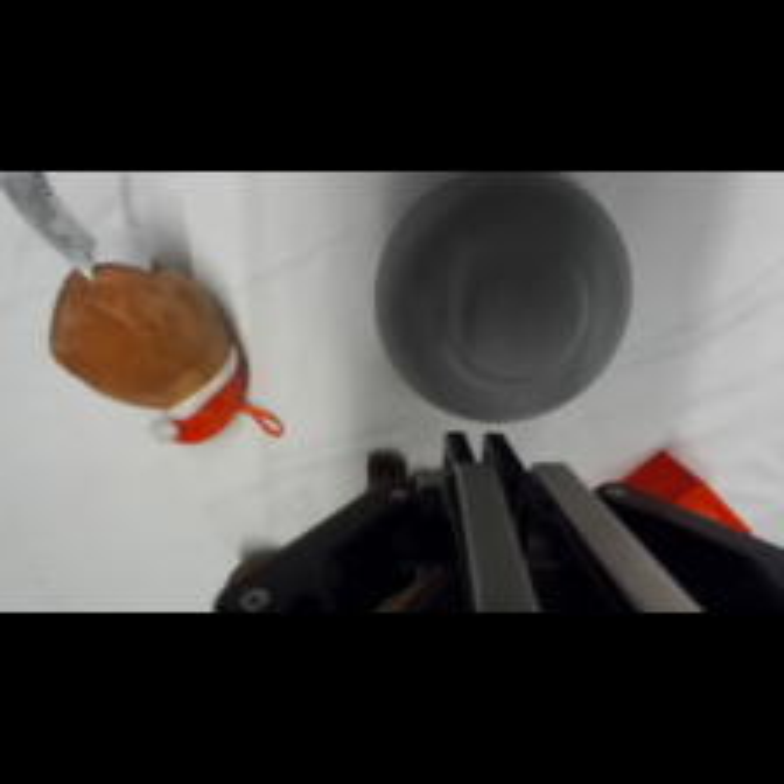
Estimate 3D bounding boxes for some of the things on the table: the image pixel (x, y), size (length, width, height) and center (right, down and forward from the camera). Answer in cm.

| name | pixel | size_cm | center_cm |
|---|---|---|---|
| brown object | [138, 337] | [8.8, 7.6, 8.4] | [-15.1, -4.0, 28.0] |
| gray bowl | [498, 299] | [15.5, 14.8, 6.1] | [6.9, -5.8, 27.7] |

